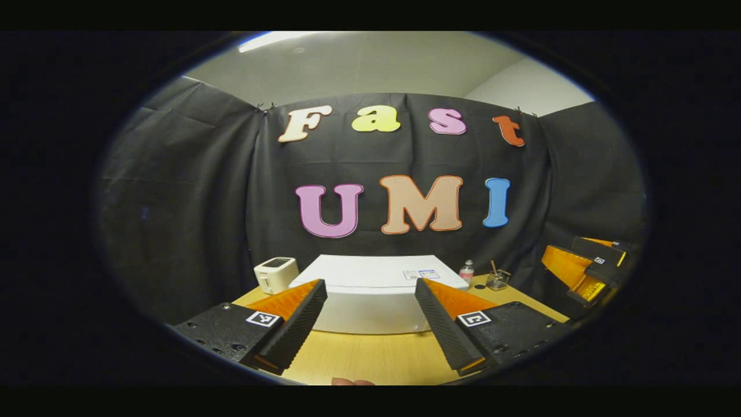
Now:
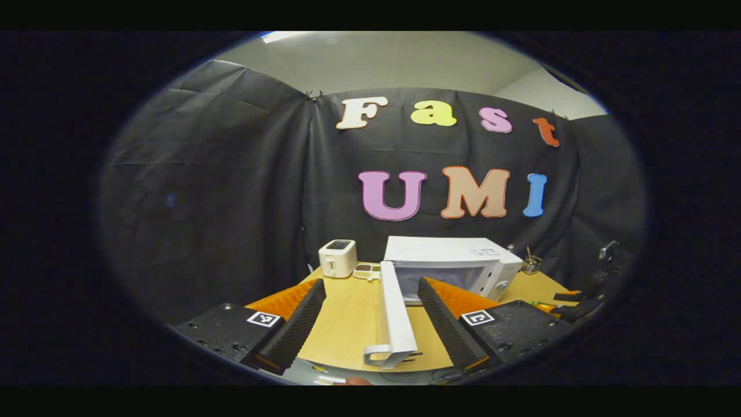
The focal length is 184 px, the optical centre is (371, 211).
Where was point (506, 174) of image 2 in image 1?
[457, 180]
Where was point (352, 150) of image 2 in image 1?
[291, 163]
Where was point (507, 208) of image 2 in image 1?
[462, 219]
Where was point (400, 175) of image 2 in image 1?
[336, 188]
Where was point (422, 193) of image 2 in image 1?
[359, 207]
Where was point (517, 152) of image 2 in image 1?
[473, 155]
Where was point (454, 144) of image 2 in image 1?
[396, 151]
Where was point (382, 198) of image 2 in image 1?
[320, 214]
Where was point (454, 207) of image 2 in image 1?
[396, 221]
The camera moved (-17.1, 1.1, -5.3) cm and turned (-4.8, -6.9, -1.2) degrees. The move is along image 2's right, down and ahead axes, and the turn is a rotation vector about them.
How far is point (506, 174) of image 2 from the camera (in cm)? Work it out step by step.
Same point in image 1: (457, 180)
Lens distortion: too large to triangulate
Depth by eye ≈ 65.9 cm
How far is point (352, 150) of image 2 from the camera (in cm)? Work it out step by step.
Same point in image 1: (291, 163)
Lens distortion: too large to triangulate
Depth by eye ≈ 77.5 cm
